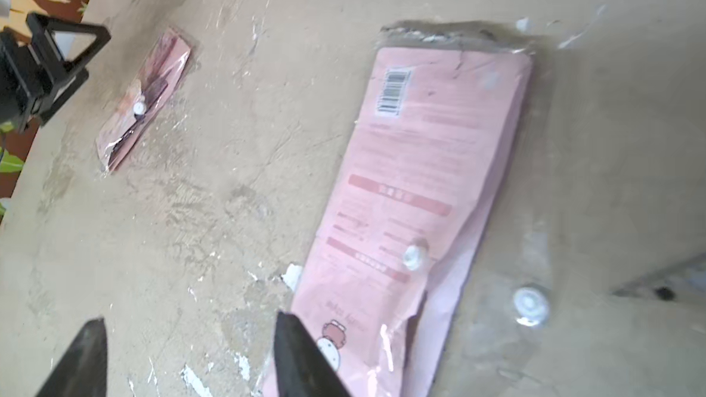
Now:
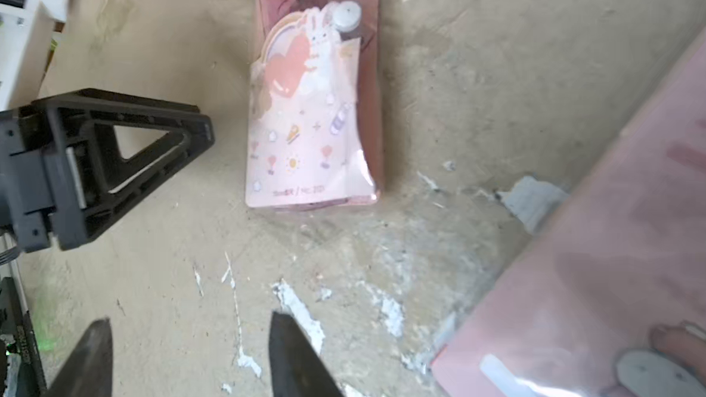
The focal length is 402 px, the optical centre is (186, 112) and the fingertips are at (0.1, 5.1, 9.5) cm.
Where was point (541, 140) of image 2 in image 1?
[294, 243]
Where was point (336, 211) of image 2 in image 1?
[211, 308]
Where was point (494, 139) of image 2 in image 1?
[277, 246]
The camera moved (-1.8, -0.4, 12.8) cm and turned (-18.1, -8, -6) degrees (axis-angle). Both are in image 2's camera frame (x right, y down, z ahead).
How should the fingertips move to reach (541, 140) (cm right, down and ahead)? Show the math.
Same point in image 1: (294, 243)
Lens distortion: small
Without the rotation = (294, 243) rotated by (18.1, 8, 6) degrees = (341, 128)
Disparity in x = 341 - 541 = -200 px
Pixels from centre = 341 - 186 = 155 px
Depth = (focal length × move right - pixels from centre × move ahead) / disparity = (402 × (-1.8) - 155 × 12.8) / (-200) = (-723.6 - 1984) / (-200) = -2707.6 / (-200) = 13.5 cm
Right of the camera = (x - centre x) × depth / focal length = (541 - 186) × 13.5 / 402 = 11.9 cm
Down from the camera = (y - centre y) × depth / focal length = (140 - 112) × 13.5 / 402 = 0.9 cm
From the fingertips = (right, down, depth) - fingertips = (11.9, 0.9, 13.5) - (0.1, 5.1, 9.5) = (11.8, -4.2, 4.0) cm
Would the fingertips close on that exact spot? no
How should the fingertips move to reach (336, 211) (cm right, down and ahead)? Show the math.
Same point in image 1: (211, 308)
Lens distortion: small
Without the rotation = (211, 308) rotated by (18.1, 8, 6) degrees = (251, 174)
Disparity in x = 251 - 336 = -85 px
Pixels from centre = 251 - 186 = 65 px
Depth = (focal length × move right - pixels from centre × move ahead) / disparity = (402 × (-1.8) - 65 × 12.8) / (-85) = (-723.6 - 832) / (-85) = -1555.6 / (-85) = 18.3 cm
Right of the camera ≈ 6.8 cm
Down from the camera ≈ 4.2 cm
From the fingertips = (right, down, depth) - fingertips = (6.8, 4.2, 18.3) - (0.1, 5.1, 9.5) = (6.7, -0.9, 8.8) cm
Would the fingertips close on that exact spot? no
